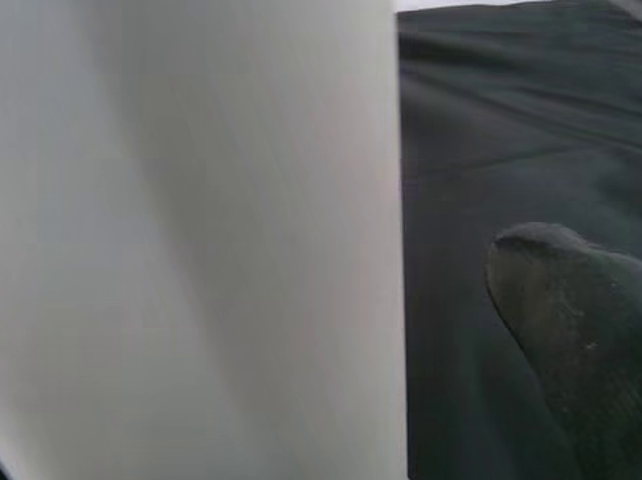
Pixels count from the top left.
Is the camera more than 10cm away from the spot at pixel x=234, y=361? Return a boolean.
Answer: False
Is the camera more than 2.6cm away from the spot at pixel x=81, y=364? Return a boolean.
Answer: True
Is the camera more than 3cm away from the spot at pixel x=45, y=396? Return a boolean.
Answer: True
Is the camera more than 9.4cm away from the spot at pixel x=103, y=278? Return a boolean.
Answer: False
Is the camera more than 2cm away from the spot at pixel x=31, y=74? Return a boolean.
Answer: True
